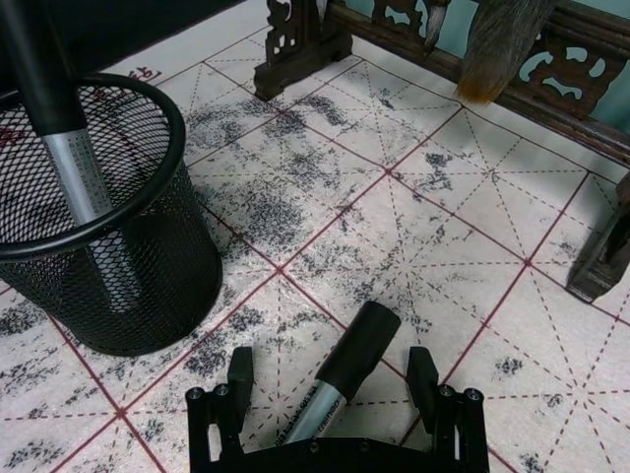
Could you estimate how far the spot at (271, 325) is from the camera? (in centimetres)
19.6 centimetres

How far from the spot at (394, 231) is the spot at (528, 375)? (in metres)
0.099 metres

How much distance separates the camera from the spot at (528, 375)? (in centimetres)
18.2 centimetres

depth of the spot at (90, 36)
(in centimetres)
35.5 centimetres

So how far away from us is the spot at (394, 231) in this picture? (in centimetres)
22.9 centimetres

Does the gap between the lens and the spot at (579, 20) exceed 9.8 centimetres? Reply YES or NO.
YES

